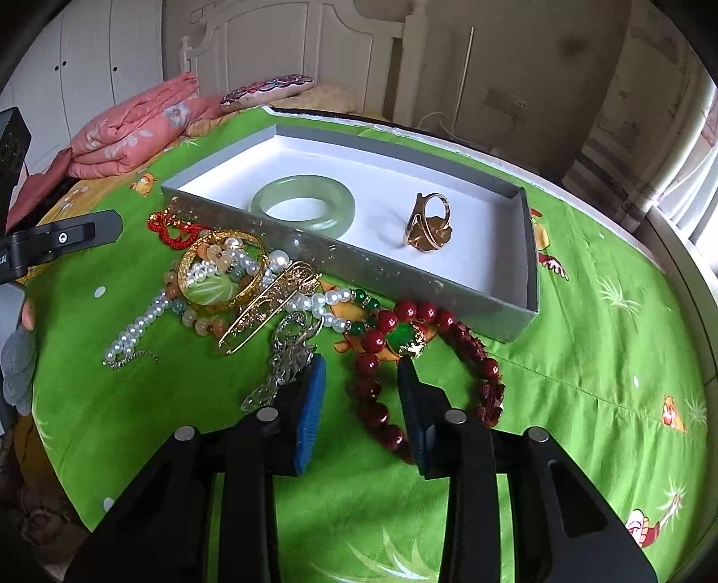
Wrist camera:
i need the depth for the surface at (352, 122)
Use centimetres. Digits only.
39.7
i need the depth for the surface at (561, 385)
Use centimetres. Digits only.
12.8
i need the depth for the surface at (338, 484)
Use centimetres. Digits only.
9.6
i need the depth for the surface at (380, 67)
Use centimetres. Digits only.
79.7
